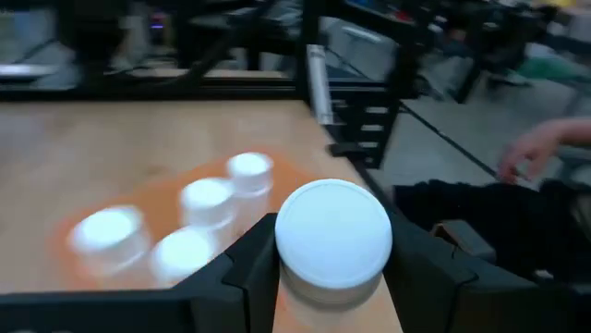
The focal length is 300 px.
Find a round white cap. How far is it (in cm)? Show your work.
Location: (333, 228)
Edges: (275, 234), (391, 234)
Apparent size = 391 − 275 = 116 px
Real size ≈ 3.5 cm
Depth = focal length × real size ÷ apparent size = 300 × 3.5 ÷ 116 = 9.1 cm
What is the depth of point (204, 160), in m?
0.385
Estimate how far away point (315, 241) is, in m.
0.089
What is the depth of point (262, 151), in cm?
41.9
